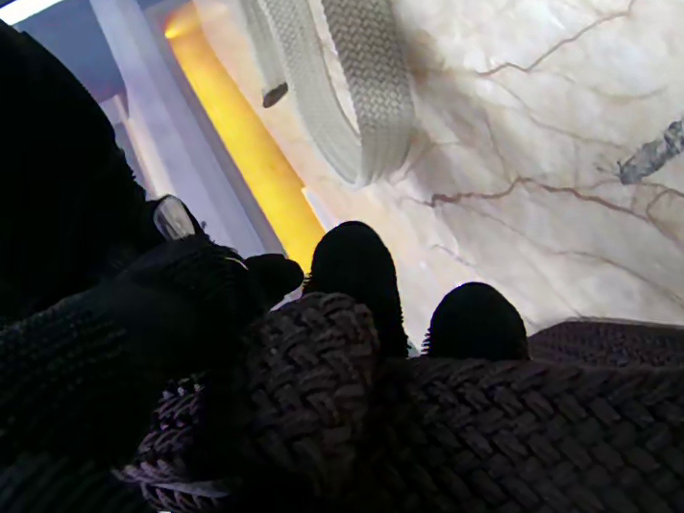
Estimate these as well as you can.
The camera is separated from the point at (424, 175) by 34.2 cm.
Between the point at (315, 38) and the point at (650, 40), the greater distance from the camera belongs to the point at (315, 38).
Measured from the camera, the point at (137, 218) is 17.5 cm away.
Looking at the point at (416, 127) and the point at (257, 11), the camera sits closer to the point at (416, 127).
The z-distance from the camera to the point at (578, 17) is 19.2 cm.
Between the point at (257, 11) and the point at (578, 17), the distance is 30.2 cm.
